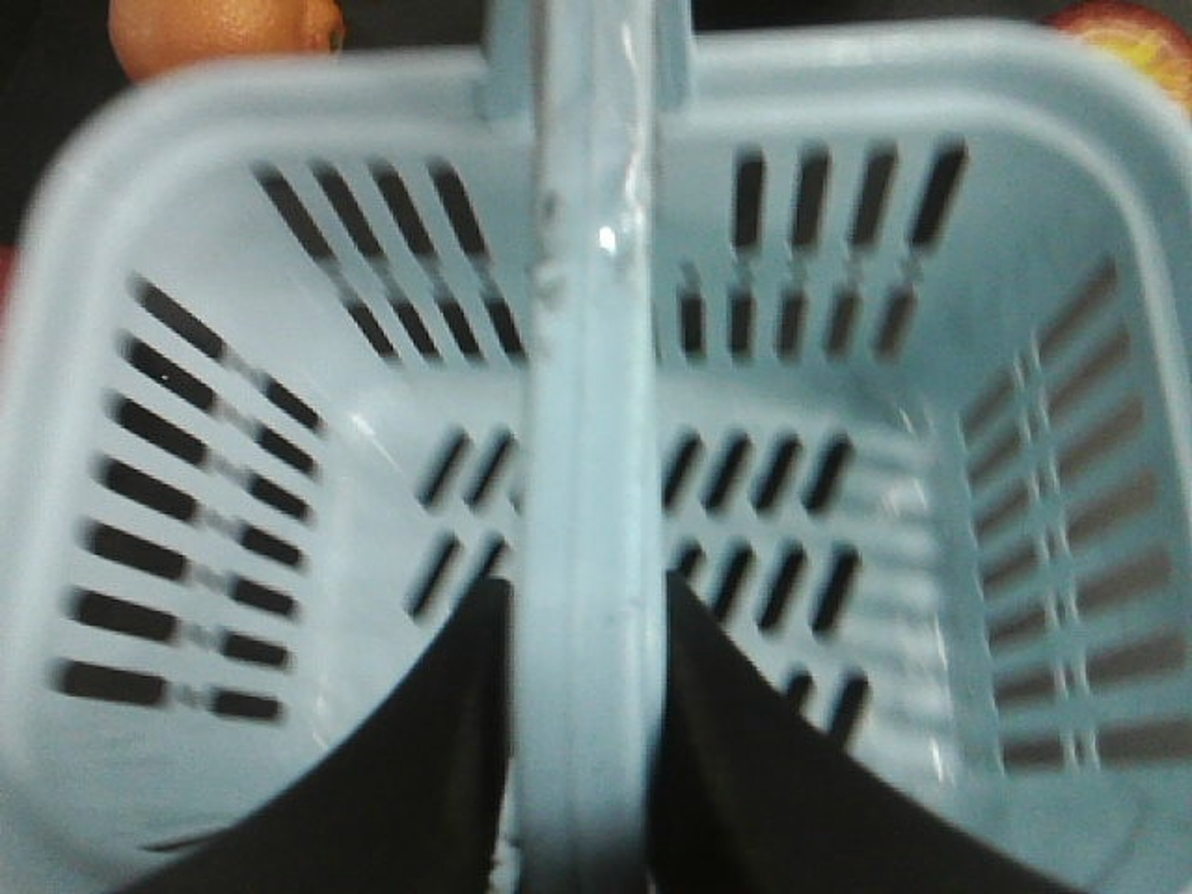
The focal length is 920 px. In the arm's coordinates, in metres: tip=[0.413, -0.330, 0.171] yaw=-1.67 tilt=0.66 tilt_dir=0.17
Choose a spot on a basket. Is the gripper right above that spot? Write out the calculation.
Basket: at (274, 349)
Spot straight below the gripper: (575, 643)
Gap right in the picture ≈ -0.117 m
Gap up in the picture ≈ 0.089 m
Picture right, in the arm's axes = (cos(yaw), sin(yaw)) = (cos(-1.67), sin(-1.67)) = (-0.099, -0.995)
Picture up, in the arm's axes = (-sin(yaw), cos(yaw)) = (0.995, -0.099)
Move = gap right × picture right + gap up × picture up = -0.117 × (-0.099, -0.995) + 0.089 × (0.995, -0.099) = (0.100, 0.108) m
New position = tip + move = (0.413, -0.330) + (0.100, 0.108) = (0.513, -0.222) m
Distance to move = √(0.100² + 0.108²) = 0.147 m
Lined up (within 0.02 m)? 0.147 ≥ 0.02, so no
